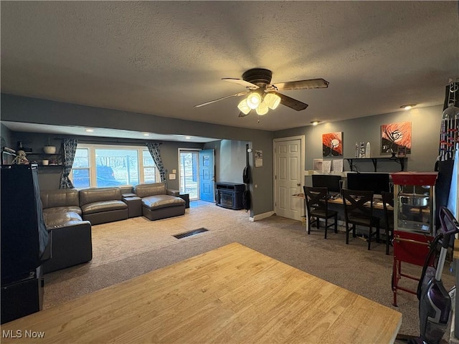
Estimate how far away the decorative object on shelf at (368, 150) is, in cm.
392.4
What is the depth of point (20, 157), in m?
2.675
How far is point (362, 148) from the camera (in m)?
3.996
